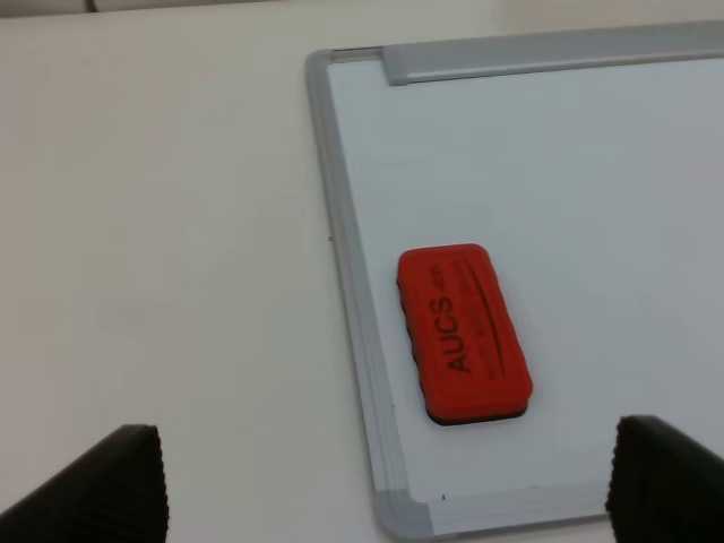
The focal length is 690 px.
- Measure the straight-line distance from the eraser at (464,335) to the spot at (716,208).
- 225 mm
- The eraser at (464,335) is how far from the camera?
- 397 mm
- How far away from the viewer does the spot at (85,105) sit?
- 552 mm
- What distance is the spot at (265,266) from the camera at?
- 456 mm
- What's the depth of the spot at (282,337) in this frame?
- 422 mm
